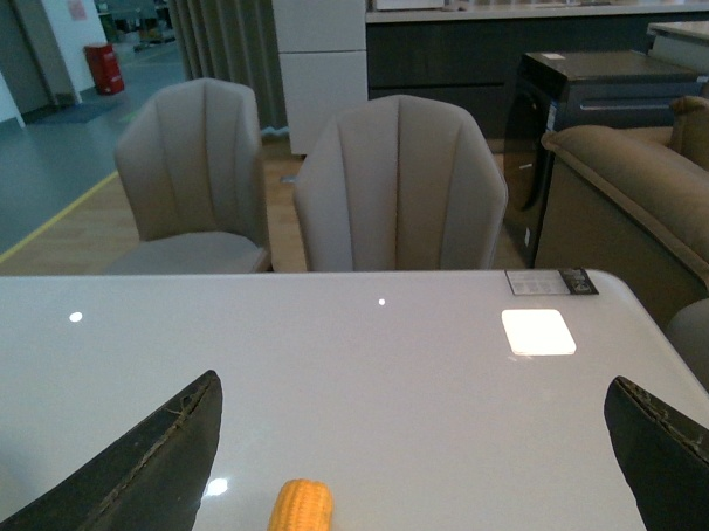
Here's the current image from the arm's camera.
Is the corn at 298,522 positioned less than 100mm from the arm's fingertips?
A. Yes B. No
B.
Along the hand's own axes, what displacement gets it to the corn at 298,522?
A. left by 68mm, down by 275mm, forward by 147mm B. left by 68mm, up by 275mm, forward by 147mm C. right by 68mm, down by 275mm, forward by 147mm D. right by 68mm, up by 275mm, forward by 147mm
A.
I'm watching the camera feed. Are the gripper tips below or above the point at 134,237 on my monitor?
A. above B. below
B.
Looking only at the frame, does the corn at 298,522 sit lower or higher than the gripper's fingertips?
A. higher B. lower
B.
